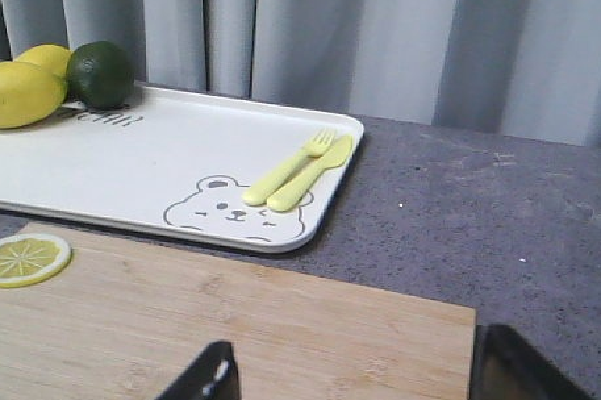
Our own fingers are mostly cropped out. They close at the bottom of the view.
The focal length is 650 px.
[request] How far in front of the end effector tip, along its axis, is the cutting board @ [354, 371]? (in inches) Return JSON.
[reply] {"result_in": 8}
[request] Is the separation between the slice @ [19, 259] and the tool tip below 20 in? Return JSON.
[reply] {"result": true}
